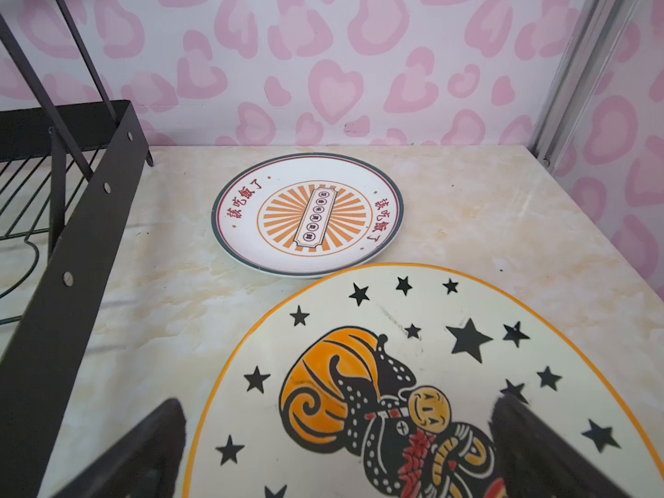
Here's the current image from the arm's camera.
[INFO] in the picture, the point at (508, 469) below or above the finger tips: below
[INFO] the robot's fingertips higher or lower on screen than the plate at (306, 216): lower
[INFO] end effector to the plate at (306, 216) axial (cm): 21.6
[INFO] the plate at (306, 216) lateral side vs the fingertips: left
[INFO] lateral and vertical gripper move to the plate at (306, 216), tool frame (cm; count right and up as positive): -2.5, -2.8
